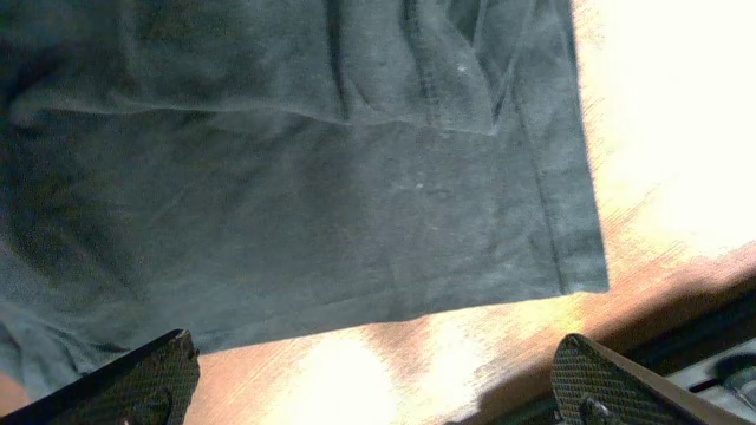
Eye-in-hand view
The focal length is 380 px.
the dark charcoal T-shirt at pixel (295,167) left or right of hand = Left.
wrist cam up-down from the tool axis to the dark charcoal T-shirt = Up 0.4 cm.
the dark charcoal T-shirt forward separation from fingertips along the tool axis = 13.5 cm.
